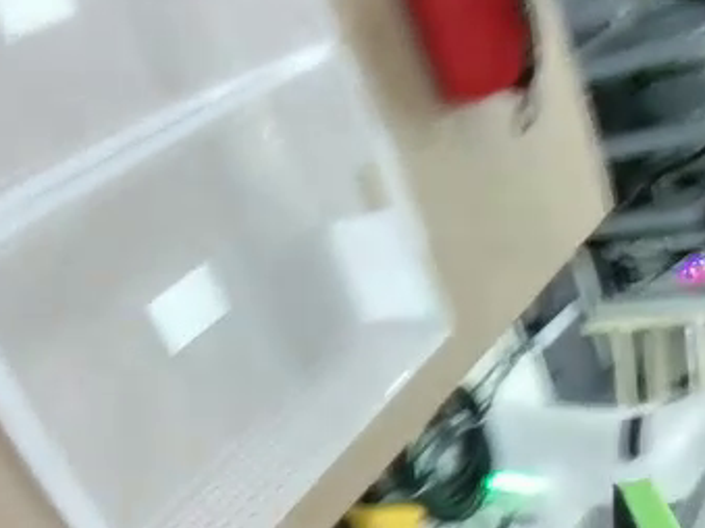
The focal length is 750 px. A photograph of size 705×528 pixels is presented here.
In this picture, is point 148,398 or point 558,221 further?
point 558,221

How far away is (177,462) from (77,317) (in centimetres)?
11.0

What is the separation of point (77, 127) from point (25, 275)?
0.296 ft

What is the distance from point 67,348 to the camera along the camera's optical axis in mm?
398

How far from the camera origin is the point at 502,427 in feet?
2.865

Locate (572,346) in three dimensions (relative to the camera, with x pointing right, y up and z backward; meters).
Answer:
(0.805, -0.295, -2.675)

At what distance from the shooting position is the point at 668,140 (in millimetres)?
2396

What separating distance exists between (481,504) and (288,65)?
1.937ft

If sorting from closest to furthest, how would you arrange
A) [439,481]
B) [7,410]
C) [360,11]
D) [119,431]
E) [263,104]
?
1. [7,410]
2. [119,431]
3. [263,104]
4. [360,11]
5. [439,481]

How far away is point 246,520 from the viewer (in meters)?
0.405

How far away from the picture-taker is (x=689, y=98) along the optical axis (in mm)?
2374

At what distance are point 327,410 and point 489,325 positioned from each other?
10.32 inches

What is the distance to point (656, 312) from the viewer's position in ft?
8.495

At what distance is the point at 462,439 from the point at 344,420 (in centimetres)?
42.2

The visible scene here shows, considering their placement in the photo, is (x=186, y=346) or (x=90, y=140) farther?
(x=186, y=346)

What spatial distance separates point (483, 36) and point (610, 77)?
2037 mm

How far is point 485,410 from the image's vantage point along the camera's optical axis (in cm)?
84.6

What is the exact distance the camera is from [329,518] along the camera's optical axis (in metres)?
0.533

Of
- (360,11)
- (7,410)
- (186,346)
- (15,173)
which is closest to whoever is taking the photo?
(7,410)

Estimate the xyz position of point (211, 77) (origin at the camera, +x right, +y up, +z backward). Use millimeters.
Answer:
(-94, 123, -486)

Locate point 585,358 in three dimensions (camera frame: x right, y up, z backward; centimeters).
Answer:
(87.3, -35.0, -273.4)

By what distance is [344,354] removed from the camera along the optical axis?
1.782 ft
